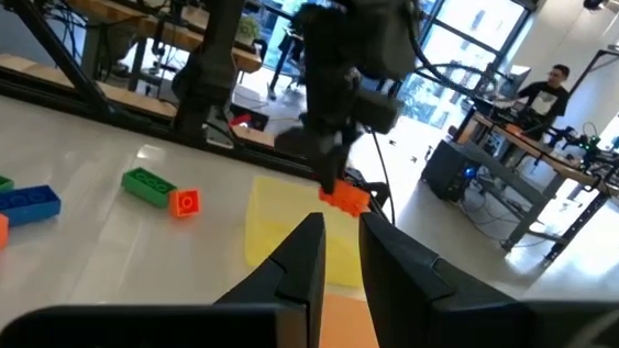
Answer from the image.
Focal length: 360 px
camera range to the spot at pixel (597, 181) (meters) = 2.78
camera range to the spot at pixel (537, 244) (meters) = 3.30
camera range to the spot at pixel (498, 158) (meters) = 3.57
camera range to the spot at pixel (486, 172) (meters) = 3.55
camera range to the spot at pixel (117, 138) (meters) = 0.57
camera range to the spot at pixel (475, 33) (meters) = 4.80
